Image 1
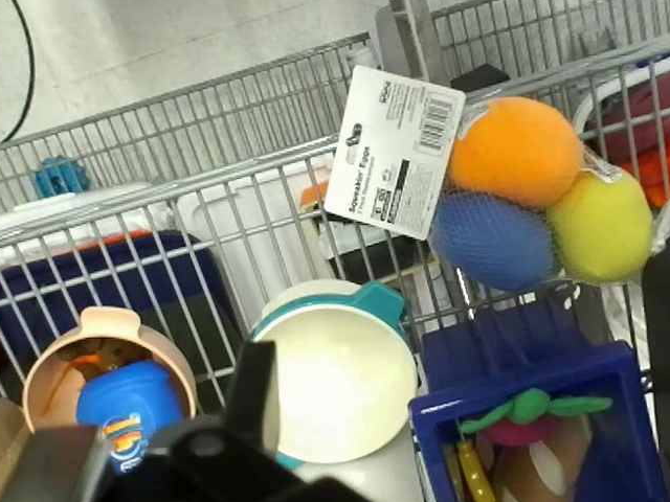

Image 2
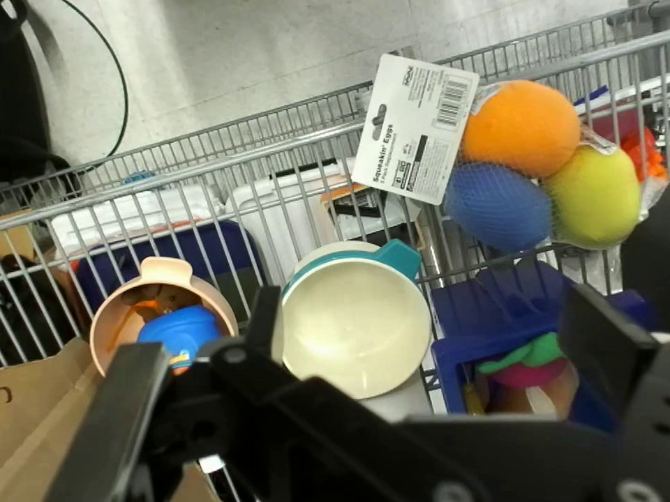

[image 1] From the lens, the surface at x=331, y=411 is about 58.7 centimeters away.
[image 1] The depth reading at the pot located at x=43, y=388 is 54.8 centimeters.
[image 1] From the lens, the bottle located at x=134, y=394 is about 51.5 centimeters away.
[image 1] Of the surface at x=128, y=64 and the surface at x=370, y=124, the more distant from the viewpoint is the surface at x=128, y=64.
